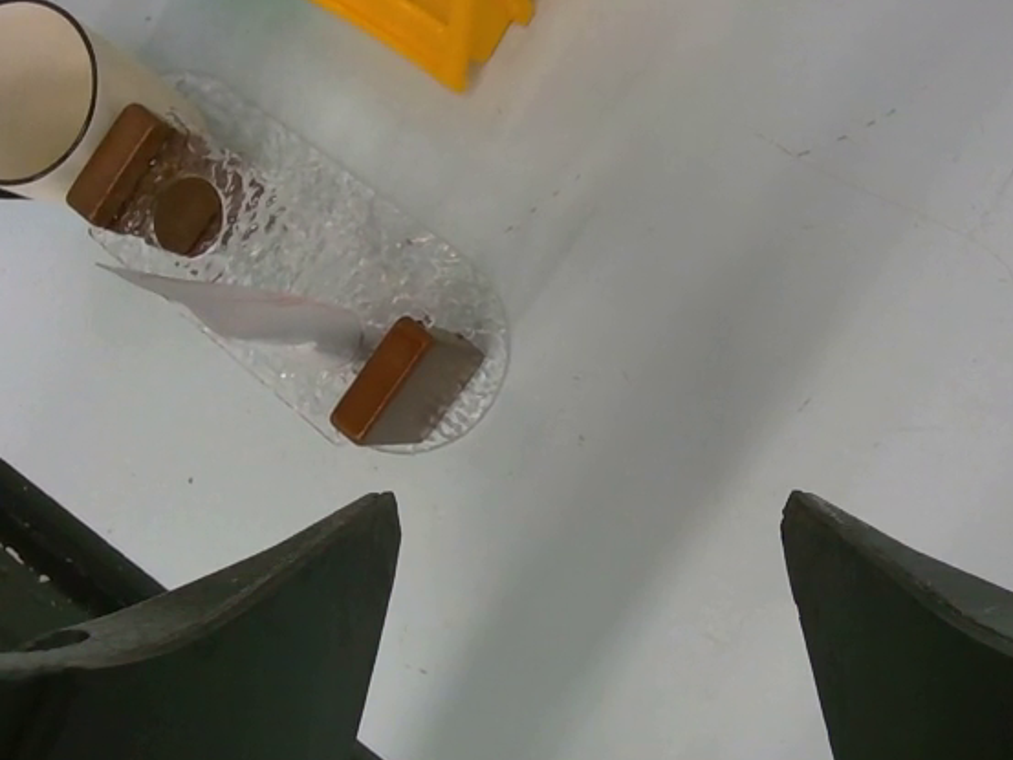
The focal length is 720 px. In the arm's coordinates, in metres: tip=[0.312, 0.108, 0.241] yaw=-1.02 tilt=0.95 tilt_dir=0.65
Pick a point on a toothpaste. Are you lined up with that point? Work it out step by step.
Toothpaste: pixel (239, 308)
Where the gripper would land, going straight down: (656, 482)
Gap right in the image ≈ -0.127 m
Gap up in the image ≈ 0.062 m
Image right, in the arm's axes = (cos(yaw), sin(yaw)) = (cos(-1.02), sin(-1.02)) = (0.523, -0.852)
Image up, in the arm's axes = (-sin(yaw), cos(yaw)) = (0.852, 0.523)
Move = gap right × image right + gap up × image up = -0.127 × (0.523, -0.852) + 0.062 × (0.852, 0.523) = (-0.014, 0.141) m
New position = tip + move = (0.312, 0.108) + (-0.014, 0.141) = (0.298, 0.249) m
Length of the move = √((-0.014)² + 0.141²) = 0.142 m
Lined up (within 0.02 m)? 0.142 ≥ 0.02, so no
